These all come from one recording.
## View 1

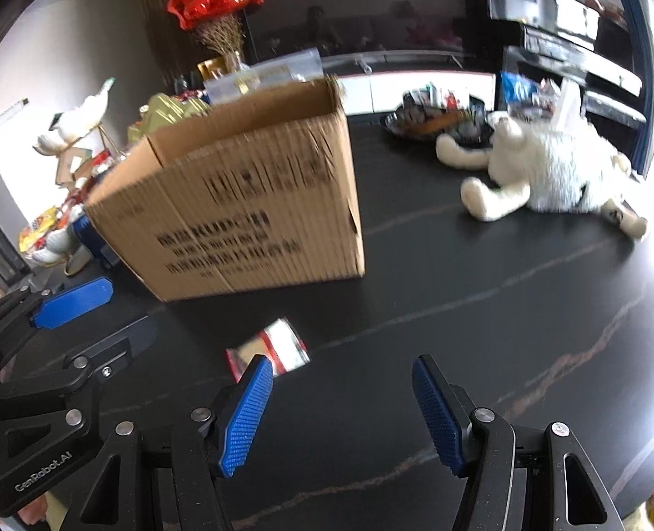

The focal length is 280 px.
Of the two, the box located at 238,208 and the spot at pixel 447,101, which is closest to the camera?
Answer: the box located at 238,208
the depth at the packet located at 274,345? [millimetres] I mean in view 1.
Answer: 217 mm
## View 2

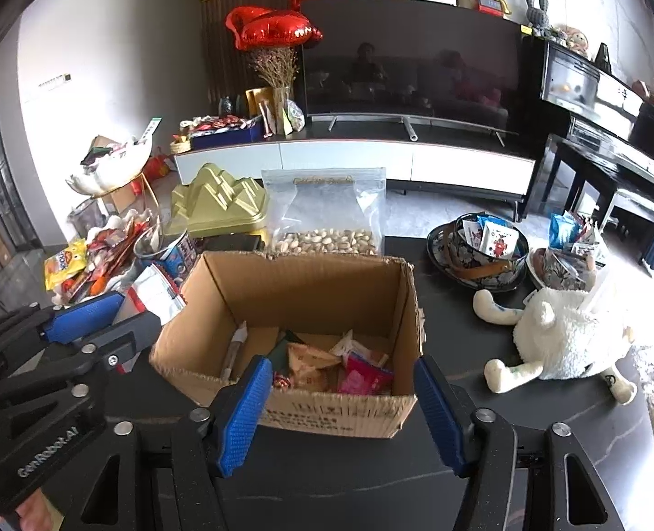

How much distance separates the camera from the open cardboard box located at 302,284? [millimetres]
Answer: 322 mm
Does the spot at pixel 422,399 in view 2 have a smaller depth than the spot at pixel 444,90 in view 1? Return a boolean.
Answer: true
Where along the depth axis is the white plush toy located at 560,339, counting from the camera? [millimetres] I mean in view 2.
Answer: 257 mm
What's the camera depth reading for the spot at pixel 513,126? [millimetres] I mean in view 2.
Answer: 1236 mm
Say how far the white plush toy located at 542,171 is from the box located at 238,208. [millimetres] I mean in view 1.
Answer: 317 mm
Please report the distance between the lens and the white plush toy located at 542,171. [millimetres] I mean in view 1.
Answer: 236 mm
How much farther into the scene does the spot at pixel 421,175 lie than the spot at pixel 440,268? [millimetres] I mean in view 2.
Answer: 819 mm
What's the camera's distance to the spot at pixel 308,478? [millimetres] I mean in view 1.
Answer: 151 mm
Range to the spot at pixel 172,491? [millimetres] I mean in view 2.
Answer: 221 mm
